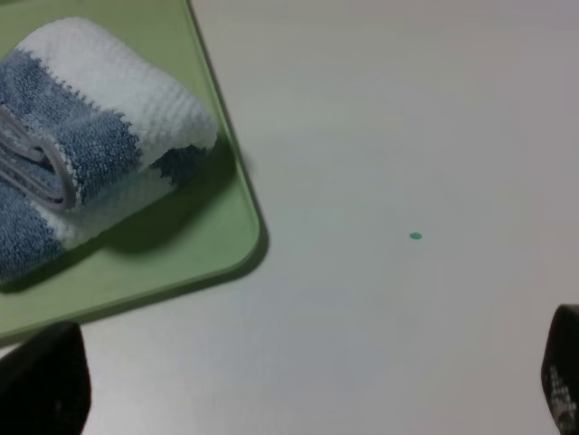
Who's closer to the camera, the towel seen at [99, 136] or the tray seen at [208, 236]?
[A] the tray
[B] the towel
B
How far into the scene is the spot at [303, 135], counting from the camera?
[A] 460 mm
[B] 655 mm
A
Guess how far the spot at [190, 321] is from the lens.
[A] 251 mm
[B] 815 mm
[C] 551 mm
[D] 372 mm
D
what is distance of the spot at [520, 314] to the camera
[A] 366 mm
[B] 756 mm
A
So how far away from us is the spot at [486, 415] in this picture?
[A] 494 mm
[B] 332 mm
B
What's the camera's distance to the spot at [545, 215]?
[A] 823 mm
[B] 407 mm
B
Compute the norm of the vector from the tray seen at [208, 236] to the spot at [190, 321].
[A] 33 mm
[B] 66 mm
B
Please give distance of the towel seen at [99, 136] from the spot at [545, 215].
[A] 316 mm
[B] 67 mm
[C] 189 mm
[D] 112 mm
A
